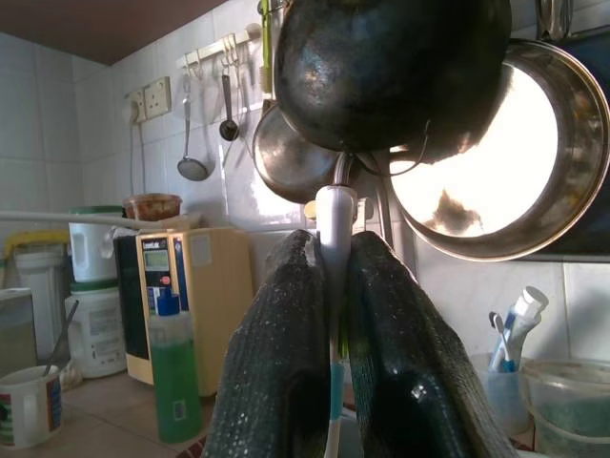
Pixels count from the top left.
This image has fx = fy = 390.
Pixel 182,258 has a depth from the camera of 60.2 centimeters.
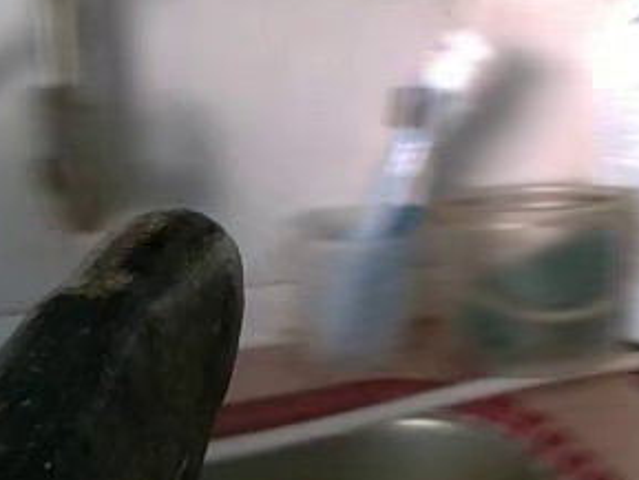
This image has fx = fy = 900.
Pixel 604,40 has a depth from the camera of 50.2 centimeters.
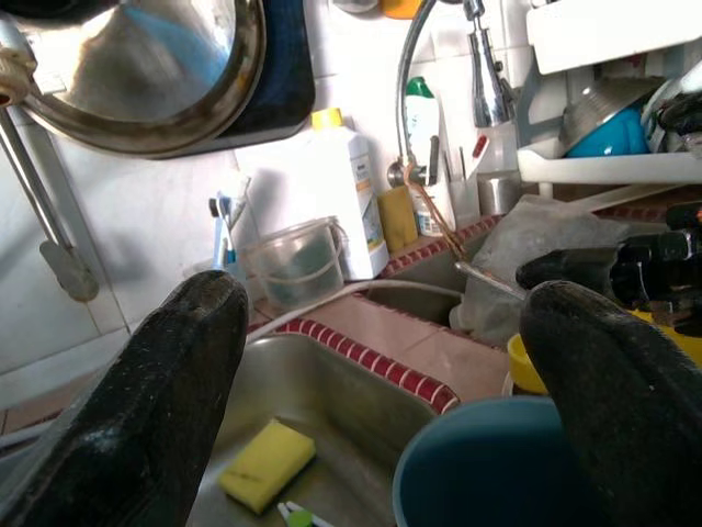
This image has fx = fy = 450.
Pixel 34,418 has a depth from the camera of 42.7 centimeters.
